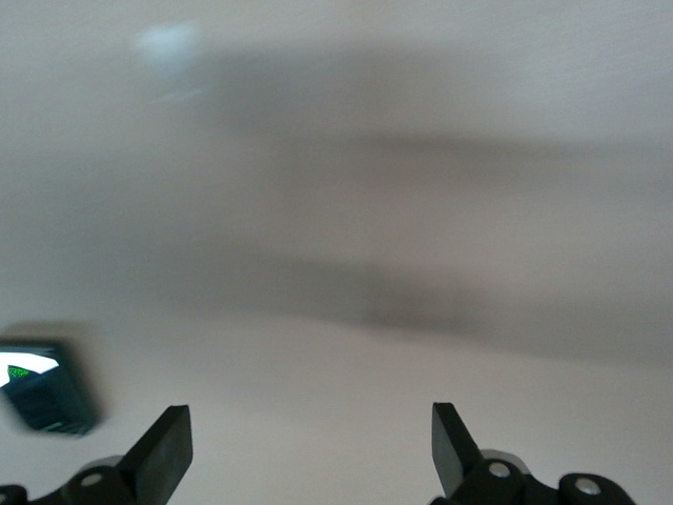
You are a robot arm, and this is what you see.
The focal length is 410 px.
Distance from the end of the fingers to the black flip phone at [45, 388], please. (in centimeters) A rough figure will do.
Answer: 25 centimeters
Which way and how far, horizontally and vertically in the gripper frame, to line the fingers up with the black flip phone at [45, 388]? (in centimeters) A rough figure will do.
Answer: left by 21 centimeters, down by 5 centimeters
